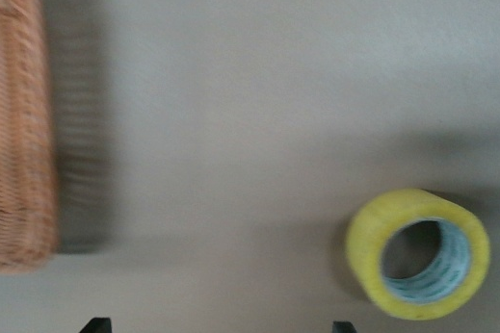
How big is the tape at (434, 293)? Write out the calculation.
Actual size: about 10.9 cm
Edge pixels: (391, 315), (439, 197)
Size in the image = sqrt((439 - 391)^2 + (315 - 197)^2) = 127 px
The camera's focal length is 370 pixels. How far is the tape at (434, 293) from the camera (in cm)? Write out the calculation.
Depth = focal length * actual size / size in the image = 370 * 10.9 / 127 = 31.8 cm
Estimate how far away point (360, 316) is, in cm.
37.9
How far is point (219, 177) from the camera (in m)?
0.345
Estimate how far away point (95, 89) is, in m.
0.324
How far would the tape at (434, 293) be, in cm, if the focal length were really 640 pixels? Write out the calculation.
Depth = focal length * actual size / size in the image = 640 * 10.9 / 127 = 54.9 cm
